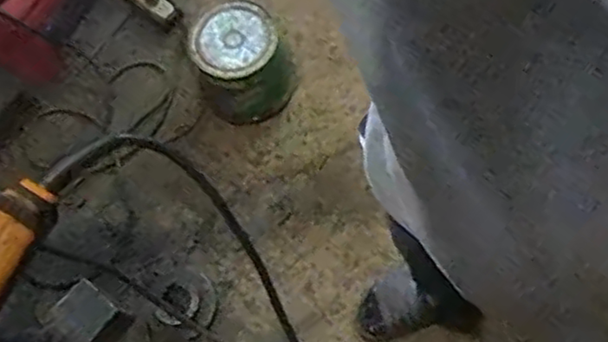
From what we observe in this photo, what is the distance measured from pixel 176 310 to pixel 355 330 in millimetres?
339

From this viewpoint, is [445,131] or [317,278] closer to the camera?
[445,131]

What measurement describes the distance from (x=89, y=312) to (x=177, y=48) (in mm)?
598

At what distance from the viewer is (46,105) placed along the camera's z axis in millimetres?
1395

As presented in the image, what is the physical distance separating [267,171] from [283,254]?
177 millimetres

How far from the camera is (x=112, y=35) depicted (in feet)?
4.703

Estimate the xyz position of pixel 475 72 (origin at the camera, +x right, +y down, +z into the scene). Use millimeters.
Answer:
(66, -38, 257)

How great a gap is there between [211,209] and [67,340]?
0.365 metres

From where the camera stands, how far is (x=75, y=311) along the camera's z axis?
1.225 metres

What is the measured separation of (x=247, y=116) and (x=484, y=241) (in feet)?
3.488

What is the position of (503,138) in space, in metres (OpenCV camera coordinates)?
(0.080, -0.013, 0.267)

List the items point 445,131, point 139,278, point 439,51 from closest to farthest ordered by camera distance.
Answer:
point 439,51
point 445,131
point 139,278

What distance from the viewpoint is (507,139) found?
266 mm

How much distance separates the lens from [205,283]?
1.254 m

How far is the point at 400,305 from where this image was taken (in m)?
1.196

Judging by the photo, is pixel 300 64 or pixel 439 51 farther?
pixel 300 64

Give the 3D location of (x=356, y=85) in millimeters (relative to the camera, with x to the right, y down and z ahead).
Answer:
(111, -182, 1414)

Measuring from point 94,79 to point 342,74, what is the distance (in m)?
0.526

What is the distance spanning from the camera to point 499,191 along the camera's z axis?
282 millimetres

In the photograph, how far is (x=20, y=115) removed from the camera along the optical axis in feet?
4.744

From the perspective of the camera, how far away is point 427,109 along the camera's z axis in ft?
0.936

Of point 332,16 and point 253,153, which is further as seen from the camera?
point 332,16

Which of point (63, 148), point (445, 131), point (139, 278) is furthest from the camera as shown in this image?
point (63, 148)
